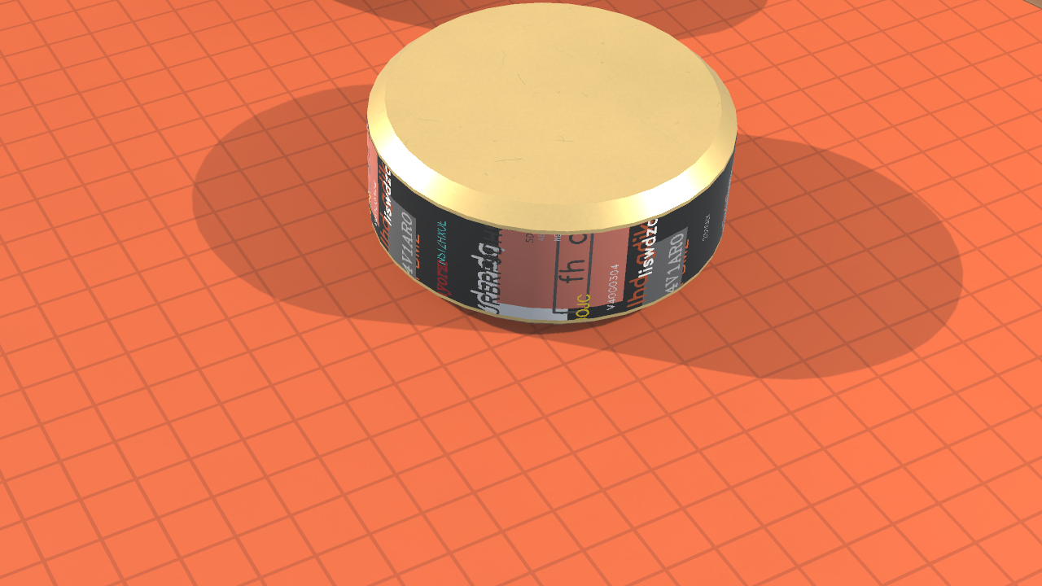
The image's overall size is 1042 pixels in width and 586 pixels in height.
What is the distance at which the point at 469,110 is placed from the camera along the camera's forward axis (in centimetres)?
43.6

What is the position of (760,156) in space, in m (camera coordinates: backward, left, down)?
(-0.484, -0.060, -0.034)

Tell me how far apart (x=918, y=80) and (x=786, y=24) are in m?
0.041

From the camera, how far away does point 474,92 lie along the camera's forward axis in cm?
44.1

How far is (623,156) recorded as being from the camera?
426 mm

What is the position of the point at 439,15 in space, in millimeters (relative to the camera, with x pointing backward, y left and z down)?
(-526, 22, -76)

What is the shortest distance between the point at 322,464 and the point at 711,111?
0.120 meters

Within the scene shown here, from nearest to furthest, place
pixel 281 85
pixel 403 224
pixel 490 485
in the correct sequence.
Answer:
pixel 490 485 < pixel 403 224 < pixel 281 85

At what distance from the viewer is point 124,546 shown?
1.260 ft

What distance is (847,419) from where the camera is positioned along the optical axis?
0.417 m

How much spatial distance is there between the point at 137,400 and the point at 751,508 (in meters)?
0.132

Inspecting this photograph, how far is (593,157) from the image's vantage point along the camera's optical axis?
425 millimetres

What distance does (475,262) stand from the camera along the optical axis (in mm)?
423

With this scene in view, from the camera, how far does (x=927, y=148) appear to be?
1.604 ft

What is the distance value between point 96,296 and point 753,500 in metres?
0.155

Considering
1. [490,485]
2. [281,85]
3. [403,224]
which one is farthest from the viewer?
[281,85]

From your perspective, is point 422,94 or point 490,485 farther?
point 422,94

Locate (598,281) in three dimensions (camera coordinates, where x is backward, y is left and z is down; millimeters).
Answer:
(-423, -17, -3)

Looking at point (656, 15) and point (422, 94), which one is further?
point (656, 15)

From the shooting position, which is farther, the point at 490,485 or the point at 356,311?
the point at 356,311

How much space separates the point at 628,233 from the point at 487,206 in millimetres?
31

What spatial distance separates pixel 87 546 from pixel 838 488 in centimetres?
15.4

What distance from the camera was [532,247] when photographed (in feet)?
1.363
